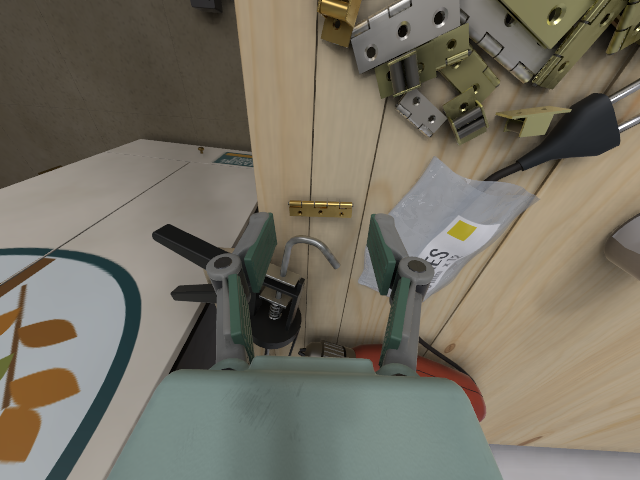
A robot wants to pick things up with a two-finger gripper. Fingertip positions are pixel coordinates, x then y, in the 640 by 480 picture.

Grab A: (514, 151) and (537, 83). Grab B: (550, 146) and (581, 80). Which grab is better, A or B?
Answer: A

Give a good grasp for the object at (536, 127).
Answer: [[511, 150], [535, 86]]

